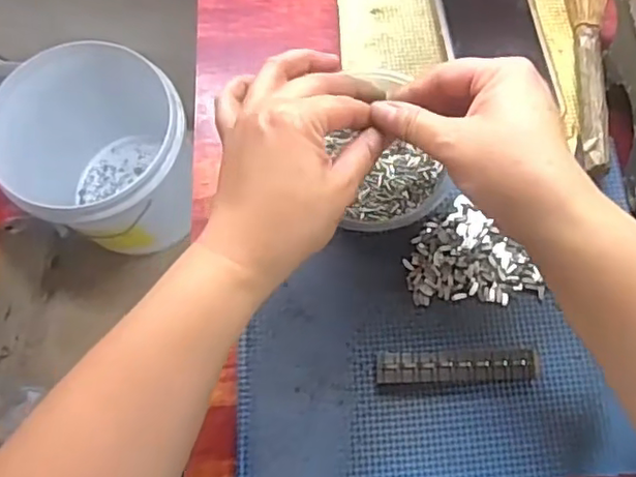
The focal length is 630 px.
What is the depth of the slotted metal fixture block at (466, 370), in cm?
39.9
